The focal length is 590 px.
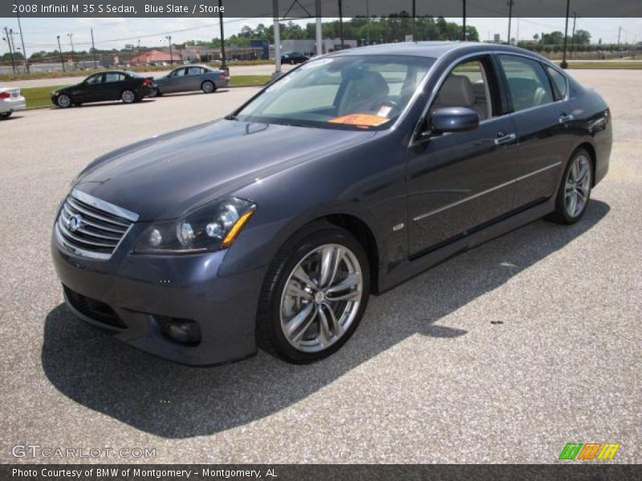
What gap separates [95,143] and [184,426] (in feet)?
34.1

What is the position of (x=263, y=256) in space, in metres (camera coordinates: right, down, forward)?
(-0.28, 0.08, 2.88)

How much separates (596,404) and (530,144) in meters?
2.43

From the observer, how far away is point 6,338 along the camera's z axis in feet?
11.9

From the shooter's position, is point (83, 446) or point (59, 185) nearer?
point (83, 446)

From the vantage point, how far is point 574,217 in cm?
561

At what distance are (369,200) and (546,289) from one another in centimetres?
168

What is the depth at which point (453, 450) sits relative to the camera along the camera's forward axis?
8.37 ft

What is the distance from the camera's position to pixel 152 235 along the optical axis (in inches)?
112

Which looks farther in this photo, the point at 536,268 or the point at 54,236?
the point at 536,268

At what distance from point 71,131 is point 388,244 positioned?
12.8 m

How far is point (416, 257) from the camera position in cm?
380

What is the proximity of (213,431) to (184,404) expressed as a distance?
0.95 feet

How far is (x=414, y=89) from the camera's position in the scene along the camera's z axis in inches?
153

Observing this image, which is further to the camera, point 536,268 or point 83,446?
point 536,268

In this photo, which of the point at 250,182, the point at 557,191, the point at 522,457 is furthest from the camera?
the point at 557,191

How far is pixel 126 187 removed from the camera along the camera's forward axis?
3.23 m

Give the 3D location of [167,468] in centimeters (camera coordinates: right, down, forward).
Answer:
(-65, 97, 250)

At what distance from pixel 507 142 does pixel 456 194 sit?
768mm

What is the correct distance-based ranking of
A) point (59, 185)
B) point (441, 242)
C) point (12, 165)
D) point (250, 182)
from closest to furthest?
point (250, 182) → point (441, 242) → point (59, 185) → point (12, 165)

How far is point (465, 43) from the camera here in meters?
4.56

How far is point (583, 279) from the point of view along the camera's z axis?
4375mm

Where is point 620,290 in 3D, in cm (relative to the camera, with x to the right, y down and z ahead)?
(211, 35, 417)
